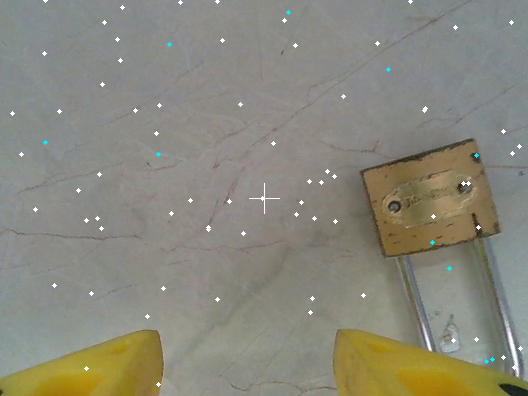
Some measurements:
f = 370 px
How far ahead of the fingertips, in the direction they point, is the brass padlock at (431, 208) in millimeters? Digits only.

18

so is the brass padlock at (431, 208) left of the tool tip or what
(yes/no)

No

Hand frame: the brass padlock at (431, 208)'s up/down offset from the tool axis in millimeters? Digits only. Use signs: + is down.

-31

